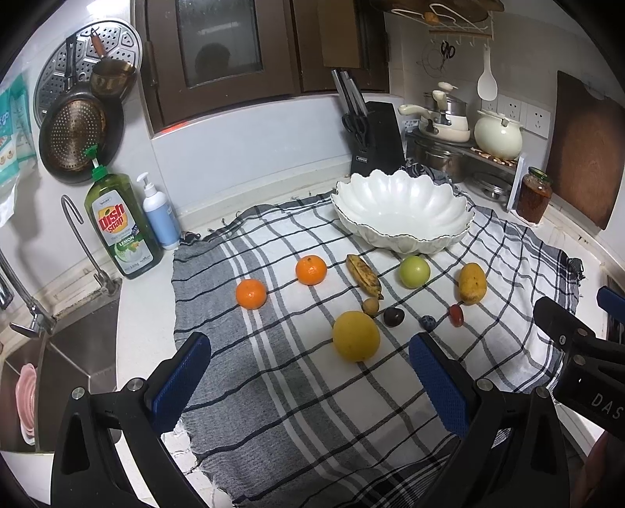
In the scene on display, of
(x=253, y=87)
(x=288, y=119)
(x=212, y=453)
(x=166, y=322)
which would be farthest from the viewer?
(x=288, y=119)

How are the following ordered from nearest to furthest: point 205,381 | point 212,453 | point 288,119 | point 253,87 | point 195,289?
point 212,453
point 205,381
point 195,289
point 253,87
point 288,119

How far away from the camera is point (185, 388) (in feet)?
0.246

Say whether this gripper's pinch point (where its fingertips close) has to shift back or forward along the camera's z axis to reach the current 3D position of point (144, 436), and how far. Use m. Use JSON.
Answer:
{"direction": "back", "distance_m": 0.091}

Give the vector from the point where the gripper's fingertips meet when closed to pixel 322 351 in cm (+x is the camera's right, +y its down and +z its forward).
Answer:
(1.6, 7.3, 15.7)

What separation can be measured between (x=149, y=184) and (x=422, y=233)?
1.885 ft

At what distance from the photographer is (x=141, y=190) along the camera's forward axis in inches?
16.40

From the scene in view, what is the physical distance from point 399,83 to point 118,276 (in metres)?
1.040

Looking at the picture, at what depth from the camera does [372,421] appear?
0.700ft

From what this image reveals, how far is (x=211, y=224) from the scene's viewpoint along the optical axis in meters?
0.558

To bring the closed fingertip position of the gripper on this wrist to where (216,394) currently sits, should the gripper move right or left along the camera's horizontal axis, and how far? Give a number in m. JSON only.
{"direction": "left", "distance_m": 0.114}

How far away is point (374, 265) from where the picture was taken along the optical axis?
0.396 metres

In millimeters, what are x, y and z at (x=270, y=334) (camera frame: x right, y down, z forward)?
(-53, 93, 313)

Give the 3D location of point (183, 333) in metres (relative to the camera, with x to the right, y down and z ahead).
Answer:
(-0.190, 0.102, 0.316)

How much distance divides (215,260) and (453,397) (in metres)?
0.453

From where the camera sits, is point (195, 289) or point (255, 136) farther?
point (255, 136)

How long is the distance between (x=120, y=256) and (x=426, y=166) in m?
0.839

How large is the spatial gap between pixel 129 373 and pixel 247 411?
0.209 metres

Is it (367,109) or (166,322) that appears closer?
(166,322)

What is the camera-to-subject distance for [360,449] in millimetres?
192

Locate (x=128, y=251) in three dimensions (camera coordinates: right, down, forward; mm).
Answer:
(-374, -29, 392)

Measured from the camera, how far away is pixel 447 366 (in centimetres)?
7.4

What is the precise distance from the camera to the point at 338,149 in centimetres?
65.7

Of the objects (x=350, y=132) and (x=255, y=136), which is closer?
(x=255, y=136)

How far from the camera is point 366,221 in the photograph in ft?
1.604

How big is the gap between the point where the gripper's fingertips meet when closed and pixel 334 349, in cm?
17.6

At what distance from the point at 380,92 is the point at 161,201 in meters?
0.777
